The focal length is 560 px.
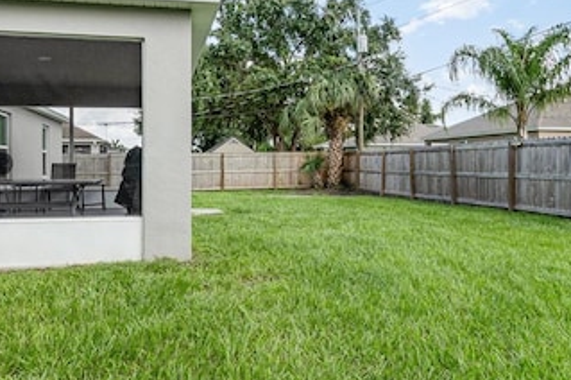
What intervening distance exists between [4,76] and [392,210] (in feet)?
24.8

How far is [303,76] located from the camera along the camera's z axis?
83.8 feet

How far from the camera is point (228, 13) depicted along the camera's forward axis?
27.5 metres

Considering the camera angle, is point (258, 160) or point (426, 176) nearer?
point (426, 176)

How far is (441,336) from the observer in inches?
130

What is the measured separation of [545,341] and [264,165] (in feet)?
58.4

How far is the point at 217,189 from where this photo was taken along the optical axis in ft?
67.6

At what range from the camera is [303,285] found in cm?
464

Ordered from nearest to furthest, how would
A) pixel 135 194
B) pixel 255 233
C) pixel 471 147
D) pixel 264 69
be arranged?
pixel 135 194, pixel 255 233, pixel 471 147, pixel 264 69

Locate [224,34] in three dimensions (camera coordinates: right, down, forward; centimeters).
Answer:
(-299, -769, 2718)

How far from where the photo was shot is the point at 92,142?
30.8 metres

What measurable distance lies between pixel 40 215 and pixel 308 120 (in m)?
13.2

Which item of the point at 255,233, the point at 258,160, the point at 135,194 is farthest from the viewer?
the point at 258,160

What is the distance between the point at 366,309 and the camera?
391 centimetres

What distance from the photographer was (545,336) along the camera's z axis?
332 cm

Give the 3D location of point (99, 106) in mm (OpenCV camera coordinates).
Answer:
(-4099, -1858, 12281)

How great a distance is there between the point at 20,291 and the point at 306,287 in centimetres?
225

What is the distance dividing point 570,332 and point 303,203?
10.2 meters

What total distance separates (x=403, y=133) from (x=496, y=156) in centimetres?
1617

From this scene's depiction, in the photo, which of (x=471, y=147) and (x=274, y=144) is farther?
(x=274, y=144)

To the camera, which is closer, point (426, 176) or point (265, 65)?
point (426, 176)

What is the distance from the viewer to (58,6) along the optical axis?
544 centimetres

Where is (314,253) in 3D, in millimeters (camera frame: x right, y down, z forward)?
(315, 678, 6098)
